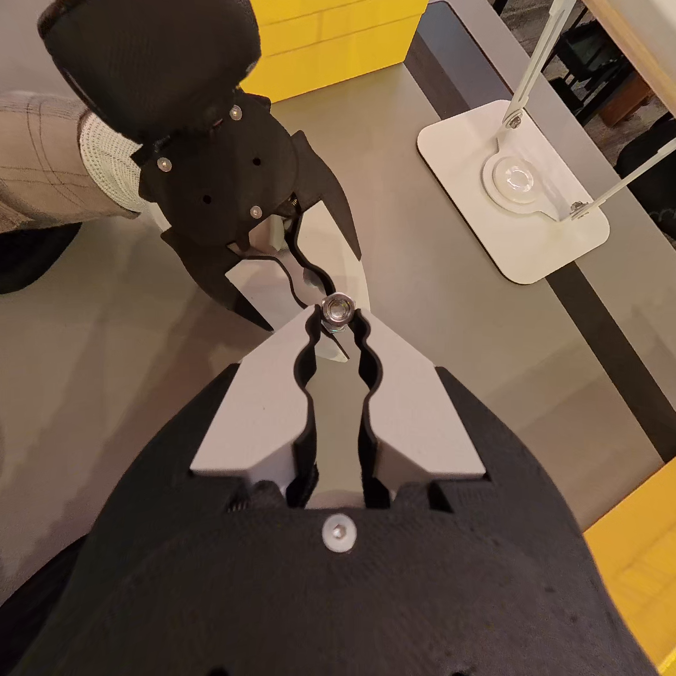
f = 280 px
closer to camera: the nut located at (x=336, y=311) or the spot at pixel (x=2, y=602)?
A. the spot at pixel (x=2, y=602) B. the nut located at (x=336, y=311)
B
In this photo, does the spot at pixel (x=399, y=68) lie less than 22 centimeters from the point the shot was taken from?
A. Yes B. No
B
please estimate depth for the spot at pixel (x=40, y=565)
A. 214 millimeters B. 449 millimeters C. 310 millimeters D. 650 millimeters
A
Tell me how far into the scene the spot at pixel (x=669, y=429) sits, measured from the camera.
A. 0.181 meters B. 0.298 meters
B
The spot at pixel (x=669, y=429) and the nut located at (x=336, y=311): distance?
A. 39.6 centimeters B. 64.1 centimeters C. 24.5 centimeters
A
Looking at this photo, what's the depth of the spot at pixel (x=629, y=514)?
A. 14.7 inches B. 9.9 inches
B
